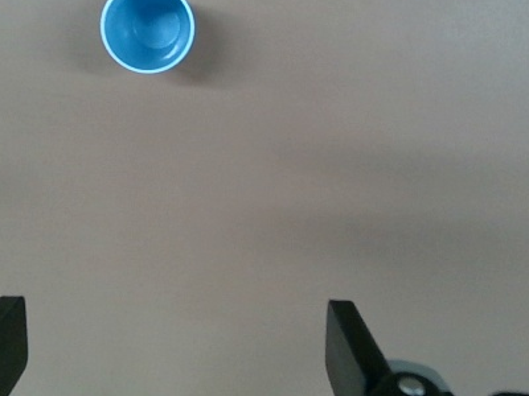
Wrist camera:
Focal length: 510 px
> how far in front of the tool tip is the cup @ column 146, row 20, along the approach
387mm
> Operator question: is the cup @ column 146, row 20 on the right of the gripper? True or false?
False
